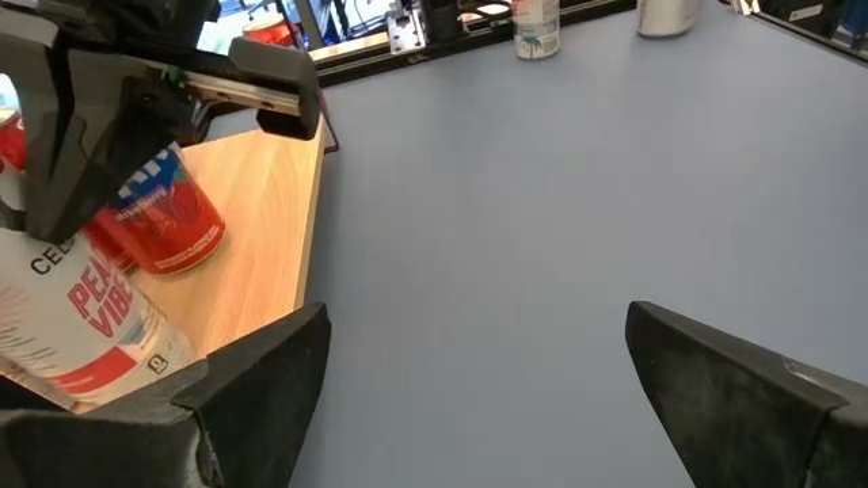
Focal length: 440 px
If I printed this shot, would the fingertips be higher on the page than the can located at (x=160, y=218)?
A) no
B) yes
A
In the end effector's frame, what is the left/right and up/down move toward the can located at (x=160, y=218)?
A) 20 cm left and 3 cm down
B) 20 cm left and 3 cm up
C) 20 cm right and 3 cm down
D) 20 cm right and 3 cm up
A
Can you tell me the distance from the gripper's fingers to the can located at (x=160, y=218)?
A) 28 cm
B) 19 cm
A
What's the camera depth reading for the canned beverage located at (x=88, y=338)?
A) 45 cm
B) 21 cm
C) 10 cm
B
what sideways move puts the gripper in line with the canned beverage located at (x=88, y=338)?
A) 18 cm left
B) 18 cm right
A
